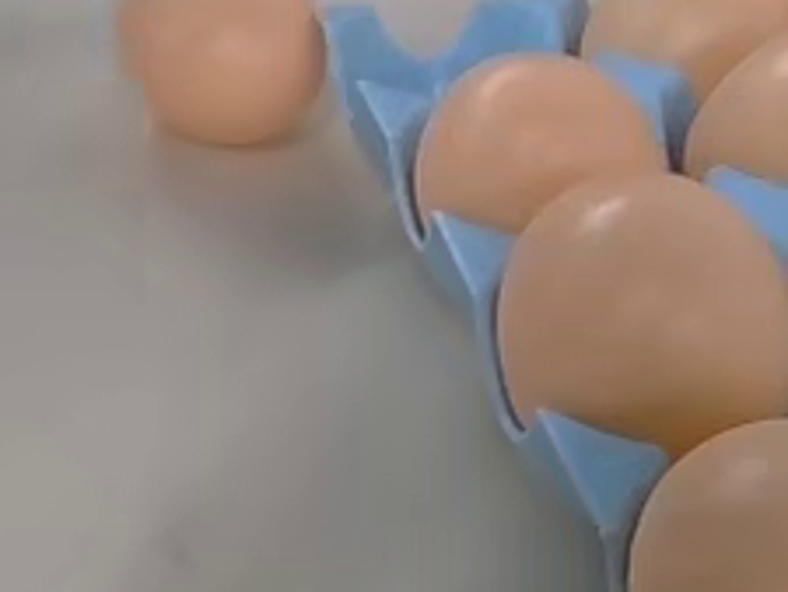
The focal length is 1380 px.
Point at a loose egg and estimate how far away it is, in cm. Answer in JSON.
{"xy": [222, 40], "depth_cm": 28.3}
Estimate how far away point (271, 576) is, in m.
0.208
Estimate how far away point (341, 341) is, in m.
0.258
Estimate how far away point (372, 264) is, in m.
0.278
